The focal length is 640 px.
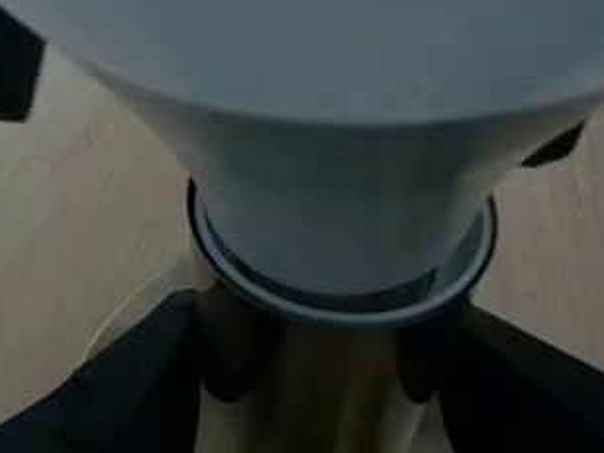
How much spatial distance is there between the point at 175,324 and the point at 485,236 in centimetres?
4.4

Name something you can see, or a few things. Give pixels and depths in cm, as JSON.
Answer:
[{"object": "socket tube", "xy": [314, 448], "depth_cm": 9.6}]

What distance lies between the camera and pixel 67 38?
0.041 meters

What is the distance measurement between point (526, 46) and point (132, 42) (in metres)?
0.025

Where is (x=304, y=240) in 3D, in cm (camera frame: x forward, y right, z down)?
(6.2, 0.0, 0.1)

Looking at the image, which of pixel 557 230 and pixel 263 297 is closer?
pixel 263 297

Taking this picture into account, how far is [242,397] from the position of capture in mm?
92

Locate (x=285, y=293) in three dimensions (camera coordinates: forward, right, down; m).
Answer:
(0.073, -0.002, 0.008)

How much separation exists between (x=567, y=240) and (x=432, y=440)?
82mm

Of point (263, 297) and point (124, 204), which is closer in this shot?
point (263, 297)

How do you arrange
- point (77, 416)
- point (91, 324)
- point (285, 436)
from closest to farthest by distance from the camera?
point (77, 416) < point (285, 436) < point (91, 324)

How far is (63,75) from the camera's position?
9.13 inches

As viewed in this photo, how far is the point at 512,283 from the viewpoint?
17.6 centimetres

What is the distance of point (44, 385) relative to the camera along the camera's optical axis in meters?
0.145

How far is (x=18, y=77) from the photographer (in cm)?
8.1

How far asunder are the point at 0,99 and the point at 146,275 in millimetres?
94

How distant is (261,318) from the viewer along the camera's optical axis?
7.5cm

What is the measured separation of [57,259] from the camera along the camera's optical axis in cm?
17.1
